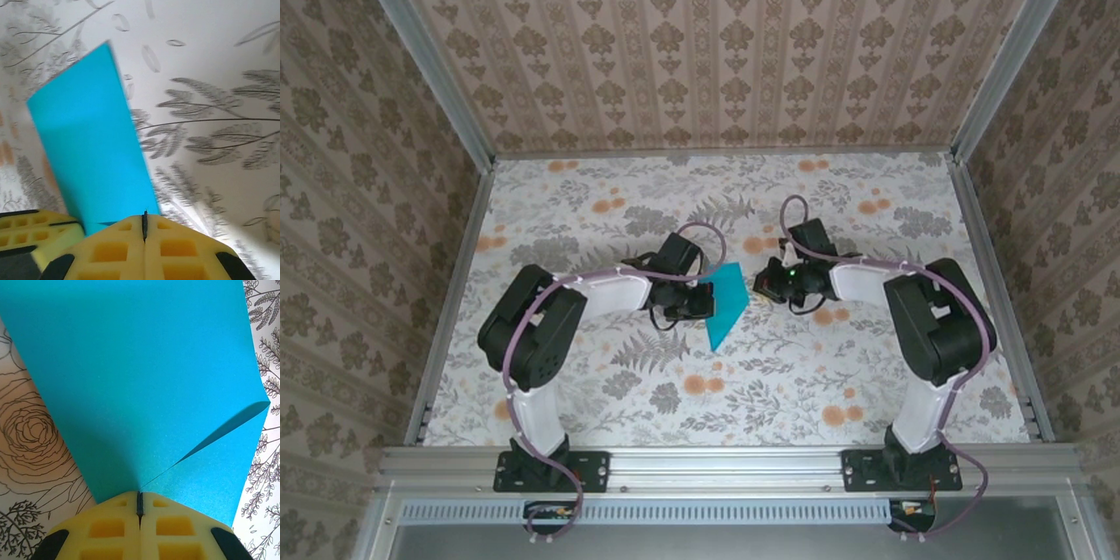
Q: Could you estimate how far point [163, 482] is from the camera?
A: 9.9 cm
Q: The paper seen at [133, 379] closer than 19 cm to the lens? True or false?
A: true
Q: What's the z-distance of point [141, 476] from the camera?
A: 9.3 cm
Q: What's the depth to point [97, 396]?
A: 7.9 cm
Q: Tell me the distance between point [57, 423] and the paper seen at [133, 379].
A: 3.1 cm
Q: What distance is there between point [124, 452] and point [139, 385]?
A: 2.6 cm
